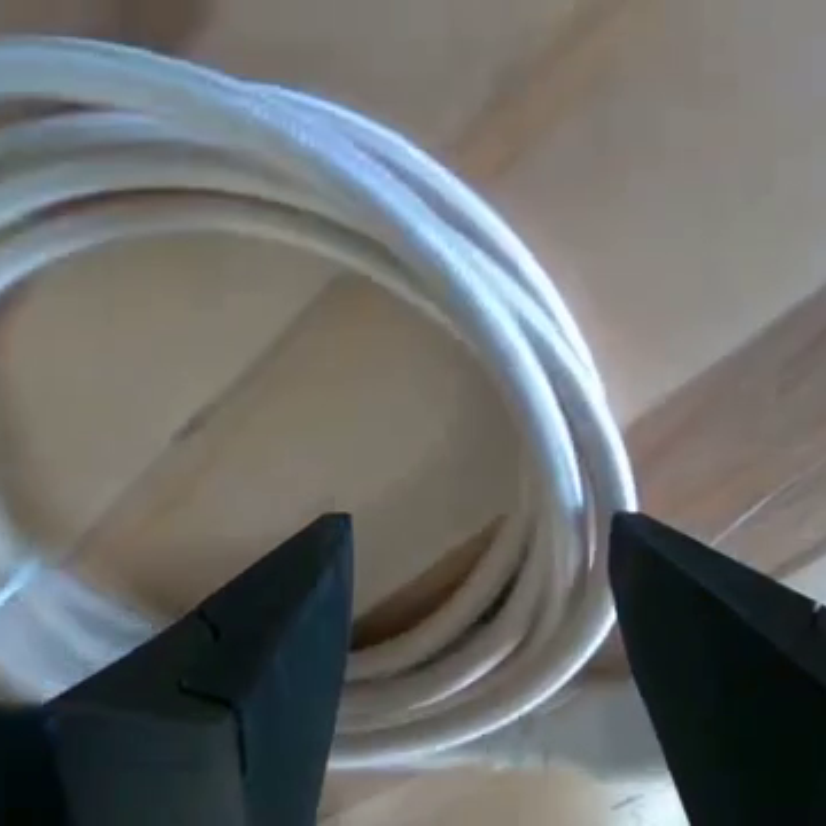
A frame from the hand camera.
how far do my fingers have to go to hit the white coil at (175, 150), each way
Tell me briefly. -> Move the gripper 44 millimeters left, 54 millimeters up and 12 millimeters forward.
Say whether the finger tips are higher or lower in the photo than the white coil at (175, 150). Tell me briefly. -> The finger tips are lower in the photo.
